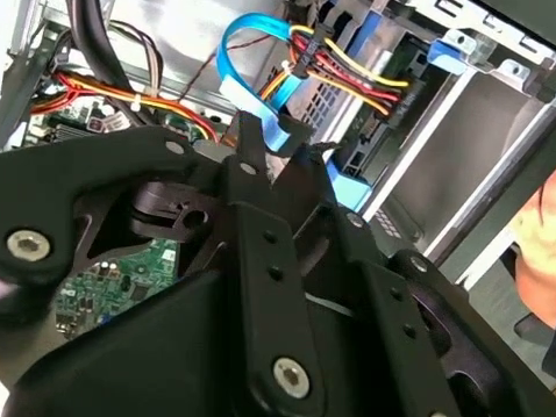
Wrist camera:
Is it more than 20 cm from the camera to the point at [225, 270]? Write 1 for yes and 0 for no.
0
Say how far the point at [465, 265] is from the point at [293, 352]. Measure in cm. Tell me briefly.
Best guess: 22.3 cm.
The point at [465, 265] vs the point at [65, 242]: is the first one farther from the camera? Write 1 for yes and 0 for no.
1
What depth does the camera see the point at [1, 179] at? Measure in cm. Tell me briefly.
Roughly 7.2 cm.
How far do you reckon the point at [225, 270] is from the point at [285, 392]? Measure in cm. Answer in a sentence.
I'd say 3.0 cm.
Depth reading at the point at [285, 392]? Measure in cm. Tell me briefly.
Close to 6.3 cm.
